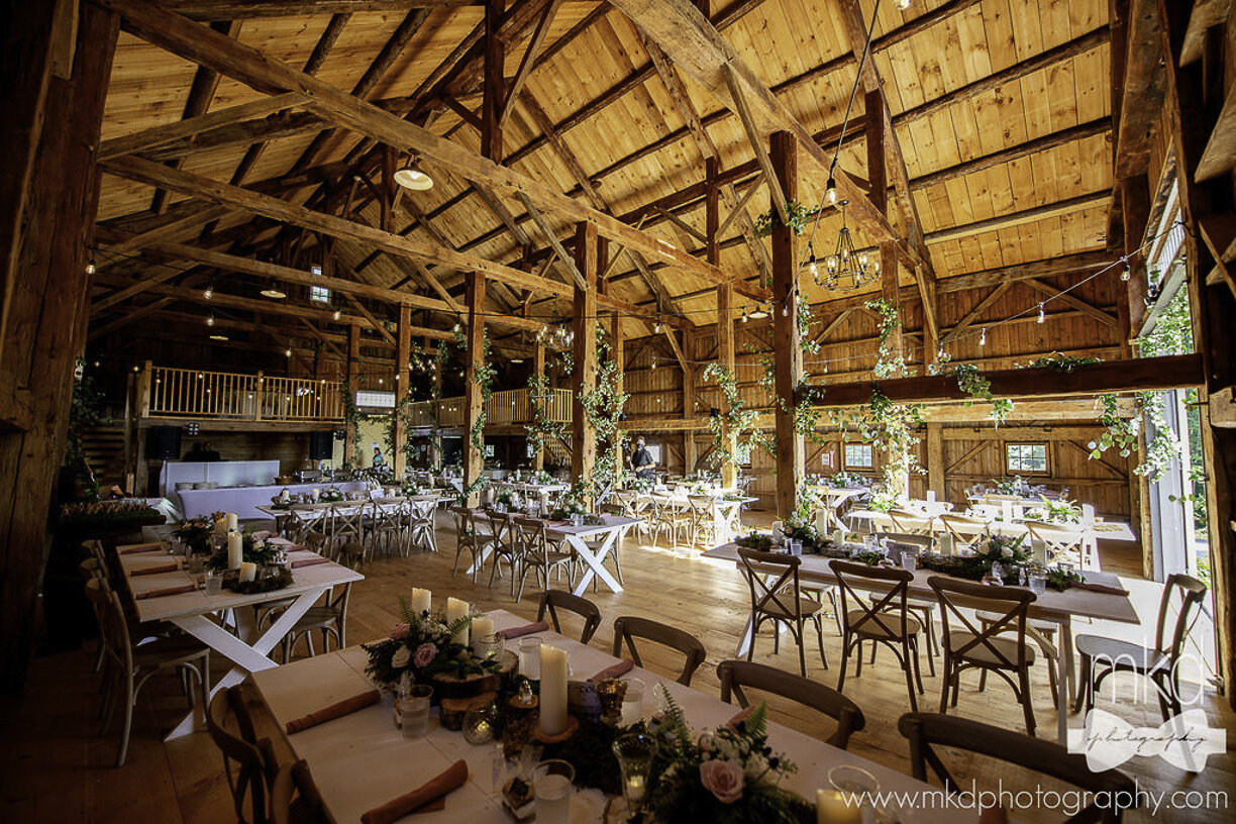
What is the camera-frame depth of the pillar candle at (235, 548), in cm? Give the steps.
Opposite edges: (234, 531), (235, 570)
Physical span across the view ≈ 24.6 cm
Span in the image = √((235 − 234)² + (570 − 531)²) = 39 px
Focal length ≈ 500 px
Depth = focal length × physical span ÷ span in the image = 500 × 24.6 ÷ 39 = 315.4 cm
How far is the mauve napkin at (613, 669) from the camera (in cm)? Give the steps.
Opposite edges: (588, 681), (632, 660)
Physical span across the view ≈ 18.6 cm
Span in the image = √((632 − 588)² + (681 − 660)²) = 49 px
Depth = focal length × physical span ÷ span in the image = 500 × 18.6 ÷ 49 = 189.8 cm
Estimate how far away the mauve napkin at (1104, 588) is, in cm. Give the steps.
Opposite edges: (1072, 584), (1128, 593)
Physical span across the view ≈ 36.0 cm
Span in the image = √((1128 − 1072)² + (593 − 584)²) = 57 px
Depth = focal length × physical span ÷ span in the image = 500 × 36.0 ÷ 57 = 315.8 cm
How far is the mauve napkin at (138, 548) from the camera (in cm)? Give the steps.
Opposite edges: (117, 550), (165, 546)
Physical span across the view ≈ 38.4 cm
Span in the image = √((165 − 117)² + (550 − 546)²) = 48 px
Depth = focal length × physical span ÷ span in the image = 500 × 38.4 ÷ 48 = 400.0 cm
